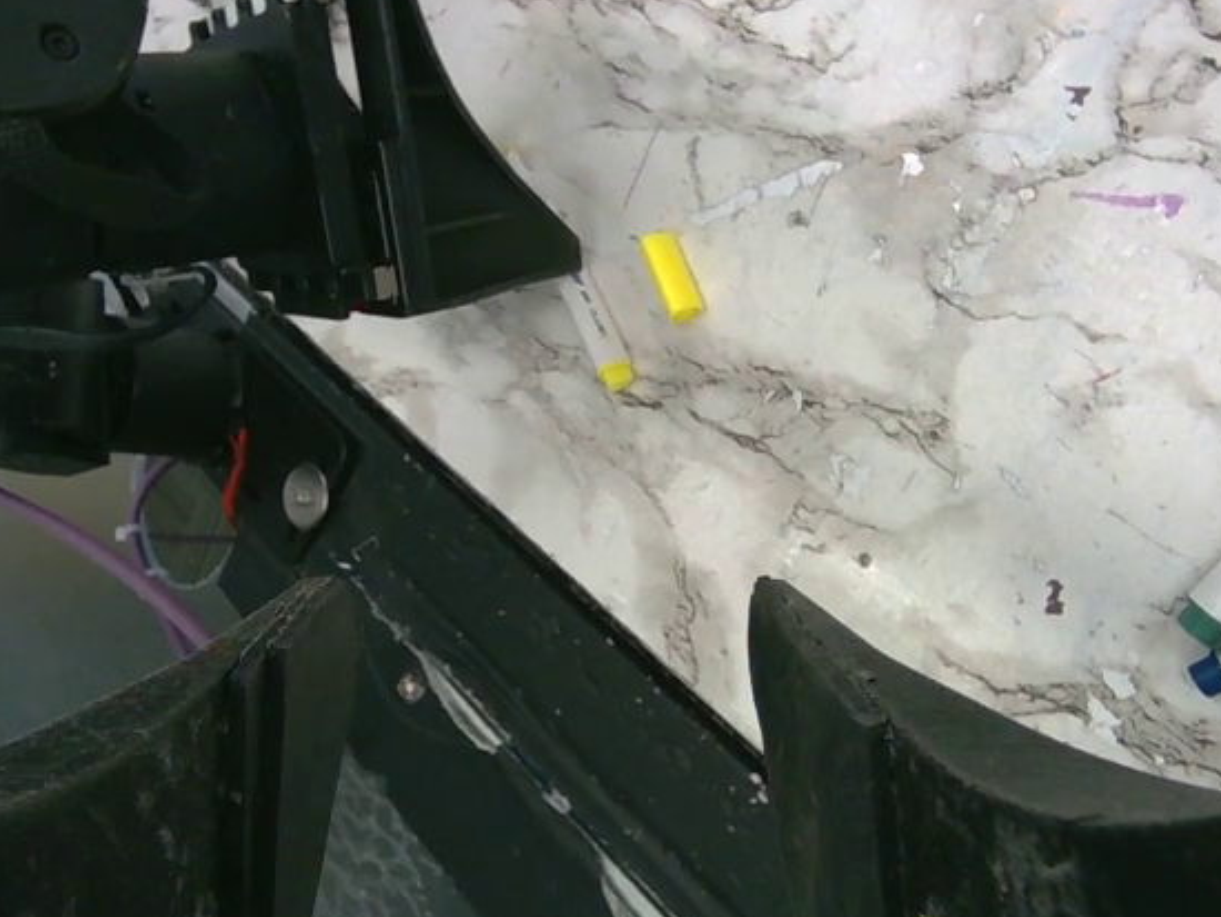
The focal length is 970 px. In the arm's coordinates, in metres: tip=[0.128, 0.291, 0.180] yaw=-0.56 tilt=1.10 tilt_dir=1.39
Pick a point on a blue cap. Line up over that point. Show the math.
Blue cap: at (1215, 682)
Where the gripper would land: (901, 587)
Gap right in the image ≈ 0.078 m
Gap up in the image ≈ -0.022 m
Image right, in the arm's axes = (cos(yaw), sin(yaw)) = (cos(-0.56), sin(-0.56)) = (0.847, -0.531)
Image up, in the arm's axes = (-sin(yaw), cos(yaw)) = (0.531, 0.847)
Move = gap right · image right + gap up · image up = 0.078 · (0.847, -0.531) + (-0.022) · (0.531, 0.847) = (0.054, -0.060) m
New position = tip + move = (0.128, 0.291) + (0.054, -0.060) = (0.182, 0.231) m
Distance to move = √(0.054² + (-0.060)²) = 0.081 m
Lined up already (within 0.02 m)? 0.081 ≥ 0.02, so no
